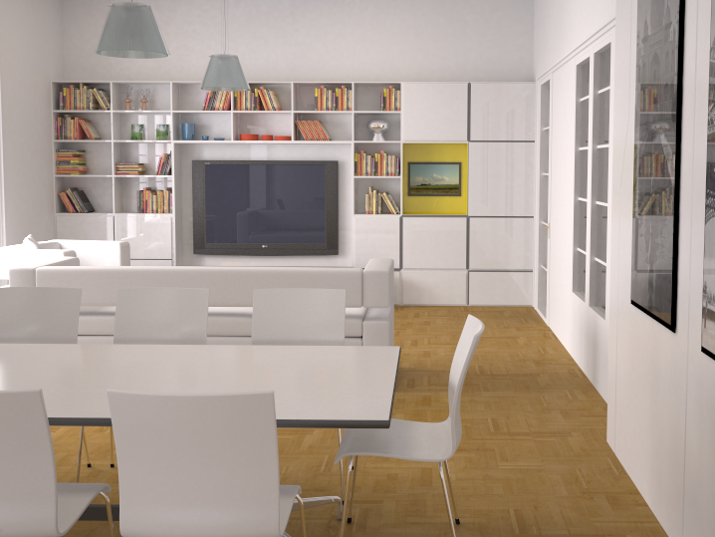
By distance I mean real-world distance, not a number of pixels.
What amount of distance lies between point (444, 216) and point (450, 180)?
1.60 ft

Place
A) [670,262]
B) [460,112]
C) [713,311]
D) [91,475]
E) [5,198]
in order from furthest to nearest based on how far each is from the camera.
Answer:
[460,112], [5,198], [91,475], [670,262], [713,311]

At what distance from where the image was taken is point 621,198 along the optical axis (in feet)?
15.0

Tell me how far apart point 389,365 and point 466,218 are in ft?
20.2

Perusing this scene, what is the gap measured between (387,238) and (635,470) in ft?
18.9

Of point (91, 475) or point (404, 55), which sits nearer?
point (91, 475)

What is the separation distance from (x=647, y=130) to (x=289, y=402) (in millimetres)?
2077

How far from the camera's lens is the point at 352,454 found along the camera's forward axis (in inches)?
132

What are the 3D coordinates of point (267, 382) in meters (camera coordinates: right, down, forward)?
(-0.35, 0.44, 3.47)

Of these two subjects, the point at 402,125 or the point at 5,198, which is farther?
the point at 402,125

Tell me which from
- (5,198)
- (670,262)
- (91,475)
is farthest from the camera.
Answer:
(5,198)

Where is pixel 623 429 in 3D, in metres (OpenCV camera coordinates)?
(1.39, 0.84, 4.55)

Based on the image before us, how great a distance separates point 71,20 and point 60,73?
2.05ft

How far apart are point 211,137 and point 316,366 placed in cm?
684

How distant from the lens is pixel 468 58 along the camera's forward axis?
32.4 ft

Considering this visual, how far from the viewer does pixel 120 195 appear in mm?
10229

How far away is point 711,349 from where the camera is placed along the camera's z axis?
10.1ft

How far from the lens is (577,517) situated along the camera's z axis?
3.93 m

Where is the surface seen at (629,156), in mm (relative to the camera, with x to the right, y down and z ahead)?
(1383, -566, 4394)

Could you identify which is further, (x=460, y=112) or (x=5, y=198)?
(x=460, y=112)

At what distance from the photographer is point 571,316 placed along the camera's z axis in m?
7.23

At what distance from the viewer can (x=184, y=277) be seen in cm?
613

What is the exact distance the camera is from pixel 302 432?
17.2 feet
